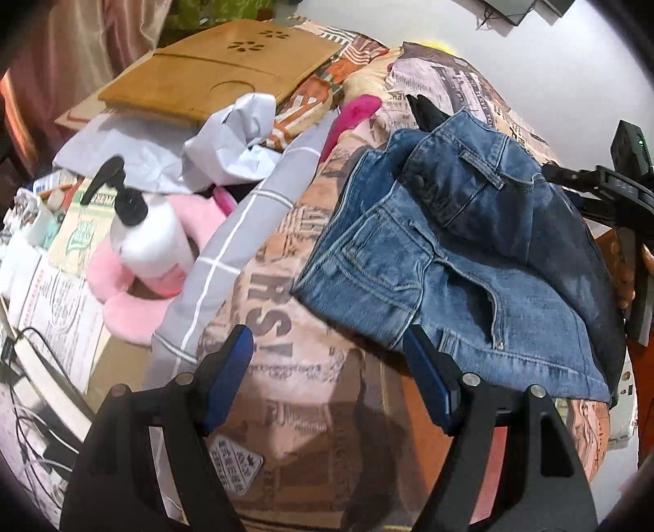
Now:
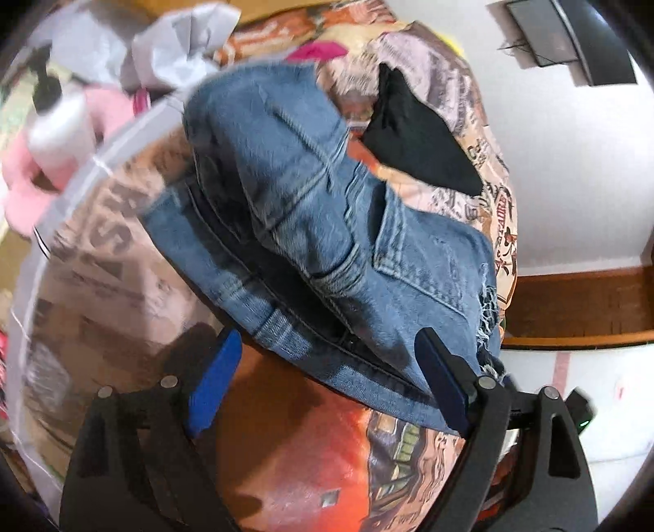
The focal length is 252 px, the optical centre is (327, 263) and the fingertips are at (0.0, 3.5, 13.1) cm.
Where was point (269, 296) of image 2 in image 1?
[434, 327]
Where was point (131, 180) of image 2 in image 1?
[267, 268]
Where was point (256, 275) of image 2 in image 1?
[417, 313]
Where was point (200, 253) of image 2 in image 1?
[363, 309]
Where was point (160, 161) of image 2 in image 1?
[290, 245]
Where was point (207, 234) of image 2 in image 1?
[362, 291]
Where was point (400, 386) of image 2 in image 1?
[546, 367]
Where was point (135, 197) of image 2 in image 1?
[279, 282]
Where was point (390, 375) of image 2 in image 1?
[536, 361]
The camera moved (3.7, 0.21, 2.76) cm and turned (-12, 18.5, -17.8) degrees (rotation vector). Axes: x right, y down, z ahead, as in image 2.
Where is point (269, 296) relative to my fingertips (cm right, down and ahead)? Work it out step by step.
Same point in image 1: (434, 327)
Lens distortion: too large to triangulate
Depth by eye ≈ 13.2 cm
Right of the camera = (x − centre x) × depth / focal length = (269 − 327) × 13.2 / 252 = -3.0 cm
Down from the camera = (y − centre y) × depth / focal length = (296 − 263) × 13.2 / 252 = 1.7 cm
Offset = (right, down, depth) − fingertips = (-3.0, 1.7, 13.2) − (0.0, 3.5, 13.1) = (-3.0, -1.8, 0.1) cm
If I closed now, would that point be between the fingertips? maybe
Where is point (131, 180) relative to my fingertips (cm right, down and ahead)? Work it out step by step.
Same point in image 1: (267, 268)
Lens distortion: too large to triangulate
Depth by eye ≈ 11.2 cm
Right of the camera ≈ -11.9 cm
Down from the camera ≈ -5.1 cm
Offset = (right, down, depth) − fingertips = (-11.9, -5.1, 11.2) − (0.0, 3.5, 13.1) = (-11.9, -8.6, -1.9) cm
If I closed now, would that point be between the fingertips? no
